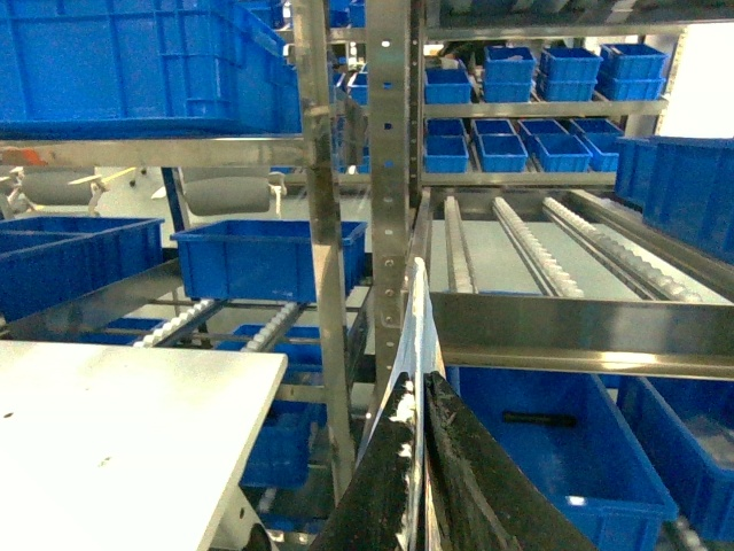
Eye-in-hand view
Compute the depth of the surface at (625,412) in camera coordinates. In centimetres, please.
Answer:
About 111.5 cm.
Compute the depth of the surface at (111,121) in camera coordinates. In centimetres, please.
Answer:
About 56.6 cm.
Compute the depth of the surface at (79,466) in camera coordinates. In centimetres, please.
Answer:
About 54.4 cm.
Compute the depth of the surface at (29,396) in camera coordinates. In centimetres, please.
Answer:
About 66.8 cm.
Compute the depth of the surface at (471,450) in camera coordinates. In centimetres, please.
Answer:
About 7.3 cm.
Compute the depth of the surface at (213,155) in camera coordinates. In centimetres, please.
Answer:
About 58.9 cm.
Camera-to-surface at (603,418) range? In centimetres, please.
Answer:
About 98.5 cm.
